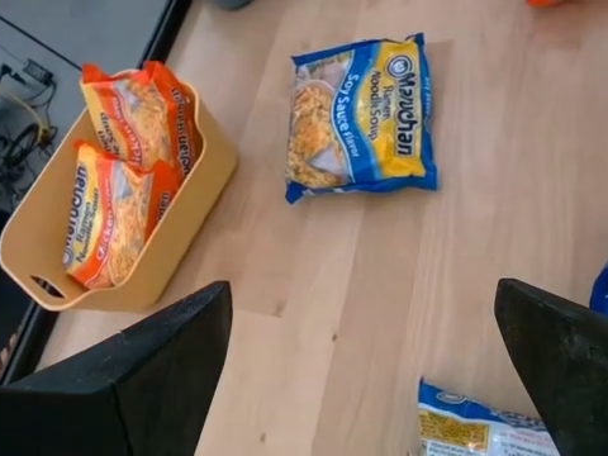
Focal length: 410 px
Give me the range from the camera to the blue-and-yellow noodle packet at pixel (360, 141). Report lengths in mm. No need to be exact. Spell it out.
Three hundred two millimetres.
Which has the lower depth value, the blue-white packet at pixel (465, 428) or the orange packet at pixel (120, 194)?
The blue-white packet.
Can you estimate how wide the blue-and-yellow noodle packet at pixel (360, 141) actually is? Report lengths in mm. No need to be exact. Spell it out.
One hundred eight millimetres.
